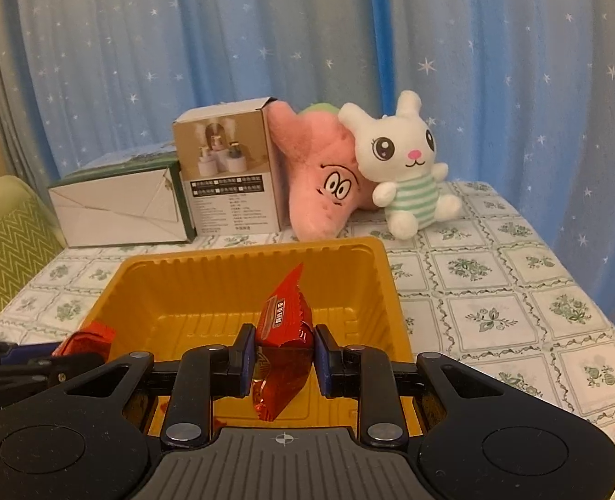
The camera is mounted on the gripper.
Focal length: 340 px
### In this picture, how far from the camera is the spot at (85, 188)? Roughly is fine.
Around 47cm

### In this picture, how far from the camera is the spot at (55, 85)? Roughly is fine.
Around 86cm

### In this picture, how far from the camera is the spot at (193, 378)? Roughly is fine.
Around 8cm

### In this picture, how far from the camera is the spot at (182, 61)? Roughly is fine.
Around 70cm

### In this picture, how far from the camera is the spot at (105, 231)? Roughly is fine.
Around 50cm

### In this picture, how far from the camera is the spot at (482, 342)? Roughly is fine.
Around 28cm

